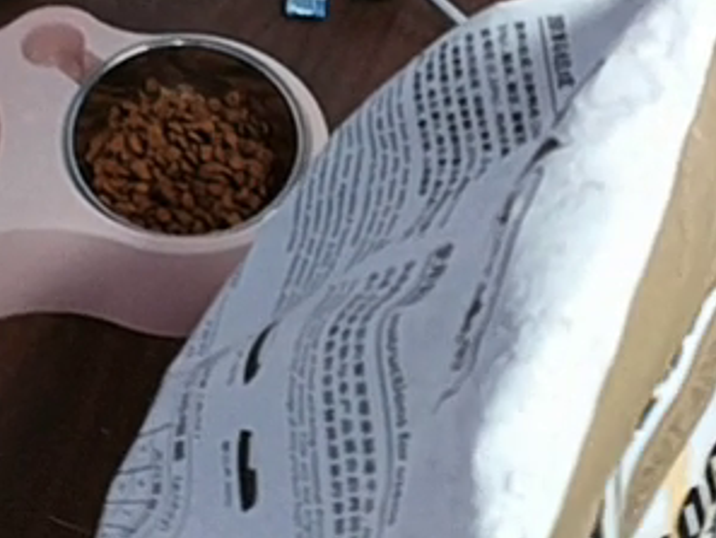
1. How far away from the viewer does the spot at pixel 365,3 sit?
Roughly 53.3 centimeters.
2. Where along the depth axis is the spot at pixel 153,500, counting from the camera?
The spot at pixel 153,500 sits about 18.9 centimeters away.
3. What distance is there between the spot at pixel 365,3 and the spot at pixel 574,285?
Straight line: 46.7 centimeters.
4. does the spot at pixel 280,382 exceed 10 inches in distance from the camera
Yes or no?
No
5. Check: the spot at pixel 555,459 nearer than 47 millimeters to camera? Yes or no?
No
